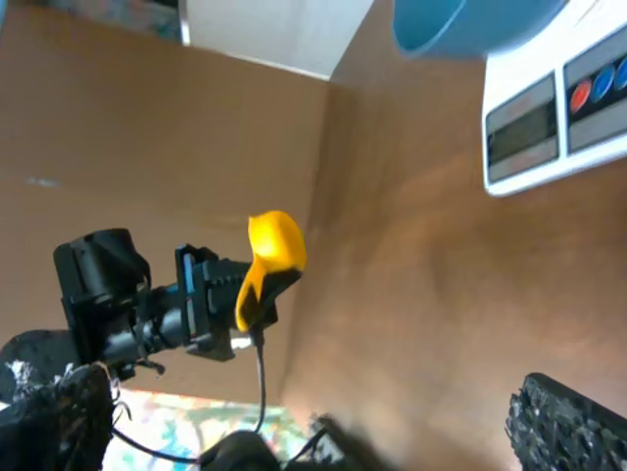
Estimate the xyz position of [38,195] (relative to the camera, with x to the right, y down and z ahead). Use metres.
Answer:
(-0.596, -0.086, 0.918)

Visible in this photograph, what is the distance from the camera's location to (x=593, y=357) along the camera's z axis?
222 millimetres

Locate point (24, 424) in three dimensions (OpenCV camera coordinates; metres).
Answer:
(-0.046, 0.030, 0.068)

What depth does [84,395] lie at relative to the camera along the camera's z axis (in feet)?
0.277

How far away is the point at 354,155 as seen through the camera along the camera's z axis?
73.0 centimetres

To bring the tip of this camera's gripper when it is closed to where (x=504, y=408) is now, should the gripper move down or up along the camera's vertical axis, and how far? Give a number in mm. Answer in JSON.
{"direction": "down", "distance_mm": 80}

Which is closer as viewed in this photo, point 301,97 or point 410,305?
point 410,305

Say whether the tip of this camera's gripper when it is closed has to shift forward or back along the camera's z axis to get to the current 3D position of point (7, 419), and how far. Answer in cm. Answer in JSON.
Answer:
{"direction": "back", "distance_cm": 2.7}

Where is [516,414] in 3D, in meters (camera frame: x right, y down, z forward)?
(0.046, 0.040, 0.095)

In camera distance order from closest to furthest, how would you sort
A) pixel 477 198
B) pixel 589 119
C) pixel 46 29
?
pixel 589 119, pixel 477 198, pixel 46 29

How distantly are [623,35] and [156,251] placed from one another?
3.003 feet

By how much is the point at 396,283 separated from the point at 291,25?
0.689 metres

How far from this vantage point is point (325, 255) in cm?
79.7

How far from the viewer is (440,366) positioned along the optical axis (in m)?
0.360

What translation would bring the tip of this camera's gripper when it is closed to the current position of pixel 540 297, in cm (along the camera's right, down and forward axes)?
(14.3, 0.5, 17.1)

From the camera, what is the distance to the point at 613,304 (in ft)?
0.711

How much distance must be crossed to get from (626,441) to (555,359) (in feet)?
0.689

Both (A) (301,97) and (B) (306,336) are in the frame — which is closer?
(B) (306,336)

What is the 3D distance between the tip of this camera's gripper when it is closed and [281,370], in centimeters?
94.7

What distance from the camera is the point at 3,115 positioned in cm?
92.6

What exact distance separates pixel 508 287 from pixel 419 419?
6.24 inches

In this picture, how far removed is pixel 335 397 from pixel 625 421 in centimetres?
57.6

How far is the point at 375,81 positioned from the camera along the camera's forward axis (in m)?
0.687

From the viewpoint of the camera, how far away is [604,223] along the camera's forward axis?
0.230 m

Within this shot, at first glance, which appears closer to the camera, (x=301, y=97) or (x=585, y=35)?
(x=585, y=35)

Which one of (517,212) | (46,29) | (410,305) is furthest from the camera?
(46,29)

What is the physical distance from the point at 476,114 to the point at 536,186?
0.117 metres
